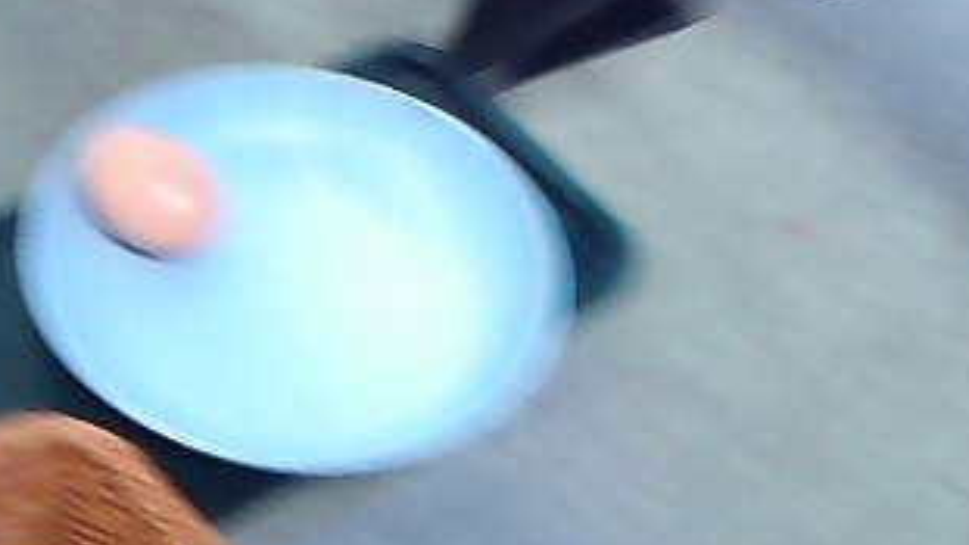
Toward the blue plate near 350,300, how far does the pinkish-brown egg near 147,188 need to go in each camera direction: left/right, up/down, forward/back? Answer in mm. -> Right by 78 mm / down by 40 mm / forward by 29 mm
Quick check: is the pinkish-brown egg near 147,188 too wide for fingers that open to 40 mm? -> Yes
